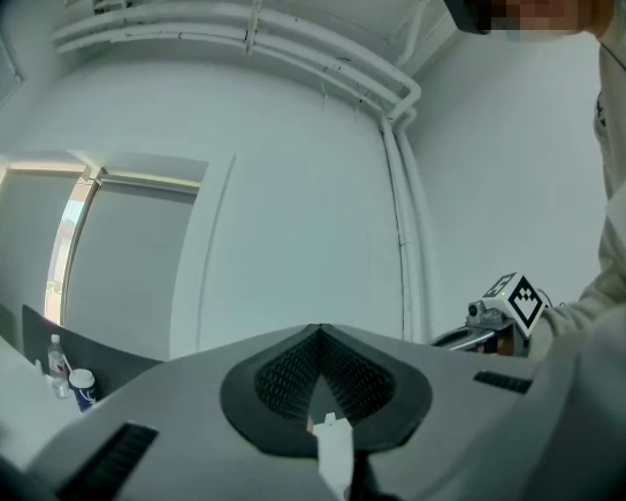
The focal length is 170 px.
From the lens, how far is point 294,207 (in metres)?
0.79

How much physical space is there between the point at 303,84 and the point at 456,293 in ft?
6.00

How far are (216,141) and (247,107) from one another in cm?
34.2

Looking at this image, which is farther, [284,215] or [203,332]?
[284,215]

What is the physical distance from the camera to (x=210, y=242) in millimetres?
612

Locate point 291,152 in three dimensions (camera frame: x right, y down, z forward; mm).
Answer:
(-118, -525, 856)

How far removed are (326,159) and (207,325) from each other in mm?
990

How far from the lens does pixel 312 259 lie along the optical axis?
29.93 inches

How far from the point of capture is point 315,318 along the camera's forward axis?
70.4 cm

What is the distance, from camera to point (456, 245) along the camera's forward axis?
0.84 meters

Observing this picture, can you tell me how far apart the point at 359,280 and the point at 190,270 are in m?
0.72

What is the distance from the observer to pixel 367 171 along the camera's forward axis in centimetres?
103.8

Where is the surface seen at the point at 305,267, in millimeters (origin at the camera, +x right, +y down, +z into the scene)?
(-32, 74, 741)

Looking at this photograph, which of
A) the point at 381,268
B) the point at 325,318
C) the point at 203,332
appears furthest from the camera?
the point at 381,268

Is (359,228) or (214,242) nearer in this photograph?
(214,242)

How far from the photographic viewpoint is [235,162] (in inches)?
28.62

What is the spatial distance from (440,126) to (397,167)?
53.8 centimetres

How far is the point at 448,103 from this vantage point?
879mm

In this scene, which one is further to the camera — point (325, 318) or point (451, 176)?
point (451, 176)

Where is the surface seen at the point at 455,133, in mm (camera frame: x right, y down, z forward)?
(997, -825, 862)

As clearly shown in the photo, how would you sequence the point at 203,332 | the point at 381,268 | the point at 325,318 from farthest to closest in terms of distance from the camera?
the point at 381,268, the point at 325,318, the point at 203,332

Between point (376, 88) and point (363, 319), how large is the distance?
1538 millimetres

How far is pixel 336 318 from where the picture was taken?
735mm
